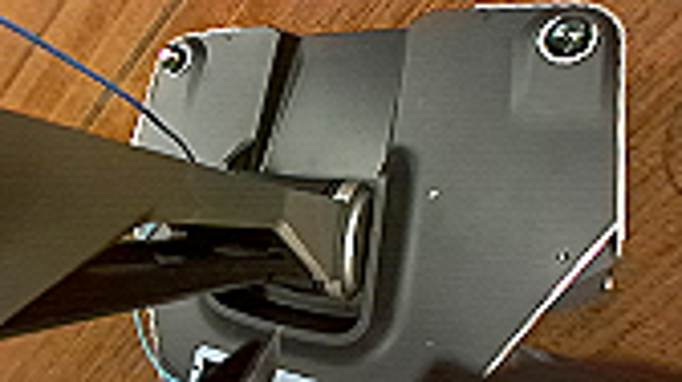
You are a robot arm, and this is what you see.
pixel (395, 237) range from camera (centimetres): 39.0
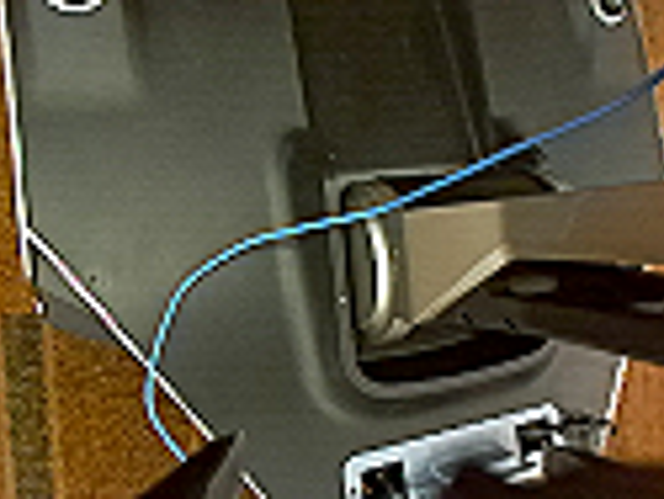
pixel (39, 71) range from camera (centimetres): 36.2
